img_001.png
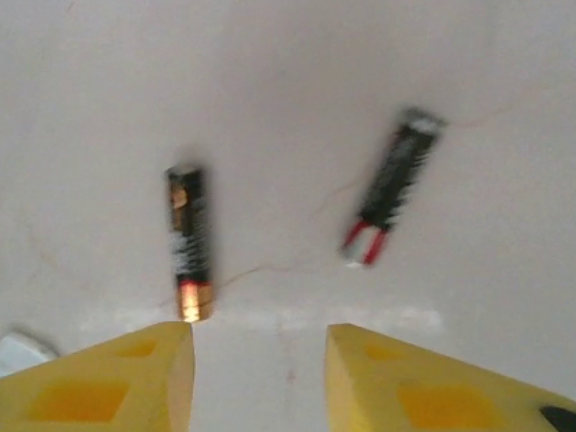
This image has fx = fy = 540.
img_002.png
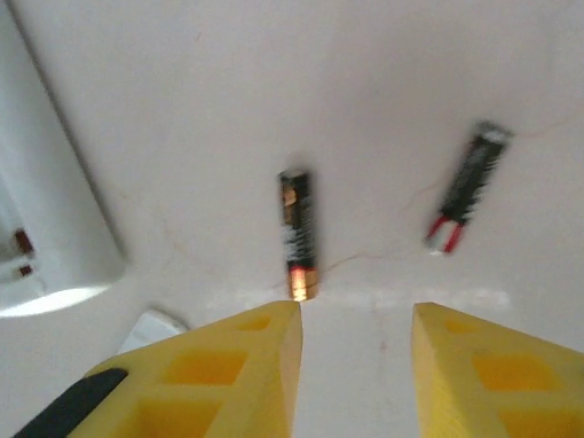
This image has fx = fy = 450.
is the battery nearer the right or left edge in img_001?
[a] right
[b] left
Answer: a
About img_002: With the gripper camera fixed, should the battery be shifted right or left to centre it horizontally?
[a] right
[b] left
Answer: b
